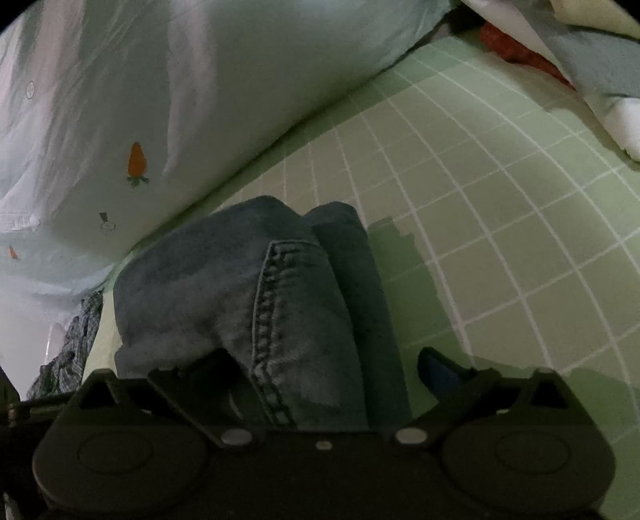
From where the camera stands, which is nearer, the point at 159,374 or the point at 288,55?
the point at 159,374

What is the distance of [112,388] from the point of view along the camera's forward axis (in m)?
0.066

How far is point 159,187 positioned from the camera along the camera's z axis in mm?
343

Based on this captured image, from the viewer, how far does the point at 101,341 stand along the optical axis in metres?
0.497

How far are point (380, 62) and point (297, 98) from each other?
0.388 ft

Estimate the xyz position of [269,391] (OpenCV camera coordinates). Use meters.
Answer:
(-0.021, 0.039, 0.098)

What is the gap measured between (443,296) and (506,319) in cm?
3.7

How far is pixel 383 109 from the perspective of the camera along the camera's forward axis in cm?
28.3

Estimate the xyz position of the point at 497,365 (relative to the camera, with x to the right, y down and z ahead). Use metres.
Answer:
(0.079, 0.040, 0.119)

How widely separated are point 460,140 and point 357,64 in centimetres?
18.2

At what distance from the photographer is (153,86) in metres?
0.226

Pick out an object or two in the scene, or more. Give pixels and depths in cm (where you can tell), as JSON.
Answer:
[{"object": "jeans", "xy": [240, 304]}, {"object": "patterned grey-blue cloth", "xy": [76, 336], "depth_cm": 55.8}]

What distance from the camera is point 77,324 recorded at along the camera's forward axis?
0.610m

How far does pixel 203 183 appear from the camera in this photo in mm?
375

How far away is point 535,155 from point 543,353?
0.442 feet

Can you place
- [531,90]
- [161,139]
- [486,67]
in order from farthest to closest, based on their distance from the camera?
[161,139], [486,67], [531,90]

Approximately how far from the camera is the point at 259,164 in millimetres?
381

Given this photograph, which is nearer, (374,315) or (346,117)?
(374,315)
